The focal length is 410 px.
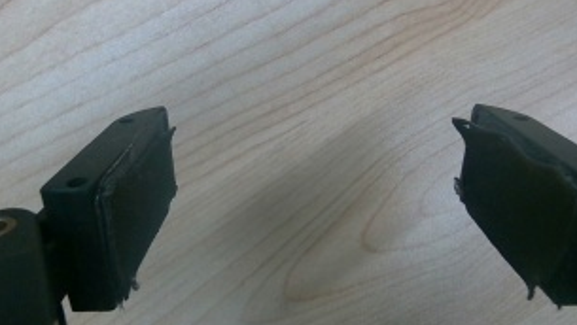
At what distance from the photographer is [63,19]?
0.131 meters

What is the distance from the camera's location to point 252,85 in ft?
0.433

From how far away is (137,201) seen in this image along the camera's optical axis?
8.4 centimetres

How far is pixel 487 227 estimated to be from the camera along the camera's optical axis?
9.7 centimetres

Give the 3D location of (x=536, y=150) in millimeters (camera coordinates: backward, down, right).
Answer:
(-81, -2, 50)

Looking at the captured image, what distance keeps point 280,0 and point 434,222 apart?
8.8cm

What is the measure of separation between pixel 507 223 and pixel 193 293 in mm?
92

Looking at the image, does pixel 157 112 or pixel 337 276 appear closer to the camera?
pixel 157 112

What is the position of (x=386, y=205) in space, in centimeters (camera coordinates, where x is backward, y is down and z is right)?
(-13.2, 1.4, 3.2)

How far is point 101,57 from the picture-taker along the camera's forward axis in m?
0.131

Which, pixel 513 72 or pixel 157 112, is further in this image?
pixel 513 72

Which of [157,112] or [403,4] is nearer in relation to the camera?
[157,112]

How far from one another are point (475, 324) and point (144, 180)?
112mm

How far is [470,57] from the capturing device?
0.133 m

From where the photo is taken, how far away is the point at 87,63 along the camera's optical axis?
0.131m

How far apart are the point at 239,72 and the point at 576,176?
3.75 inches

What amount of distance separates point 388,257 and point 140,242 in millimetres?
79

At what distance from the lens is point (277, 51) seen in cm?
13.2

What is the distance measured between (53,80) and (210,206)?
6.5 cm

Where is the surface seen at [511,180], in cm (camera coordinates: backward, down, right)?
(-8.6, 0.4, 4.7)

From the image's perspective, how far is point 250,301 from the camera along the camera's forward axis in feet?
0.431
